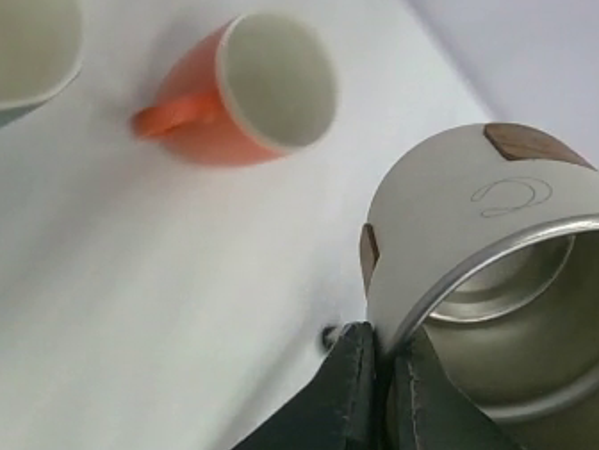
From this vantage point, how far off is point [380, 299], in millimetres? Roughly 137 millimetres from the viewpoint.
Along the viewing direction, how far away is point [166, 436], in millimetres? Its depth is about 433 millimetres.
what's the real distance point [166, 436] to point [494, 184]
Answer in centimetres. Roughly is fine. My estimate is 35 centimetres.
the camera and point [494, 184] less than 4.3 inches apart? No
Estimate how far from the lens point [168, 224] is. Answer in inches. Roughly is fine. 18 inches.
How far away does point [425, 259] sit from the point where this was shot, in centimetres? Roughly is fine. 13 centimetres from the camera.
